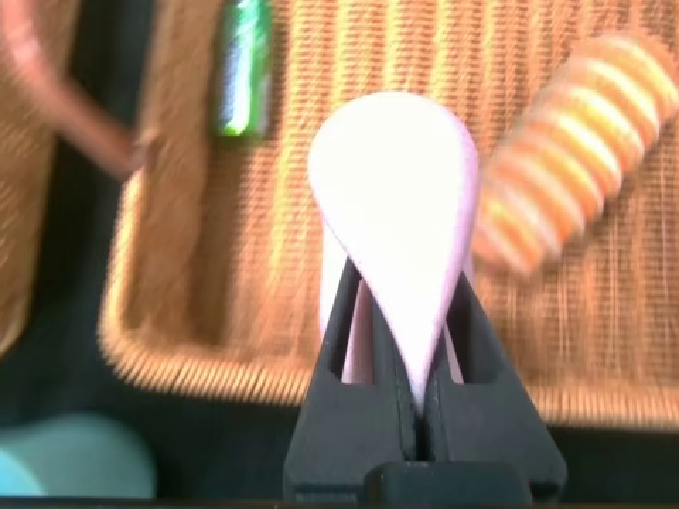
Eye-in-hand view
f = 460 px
Query: Between the striped bread roll at (577, 156) and the doughnut at (393, 198), which is at greater depth?
Result: The striped bread roll
Query: Straight-line distance, the doughnut at (393, 198) to the striped bread roll at (577, 156)? A rough figure will do.
Result: 7 in
Query: The surface at (364, 263) — depth? A rough figure will do.
Result: 4 in
Query: Depth comparison between the surface at (248, 352) and the surface at (119, 332): which is farther?
Result: The surface at (248, 352)
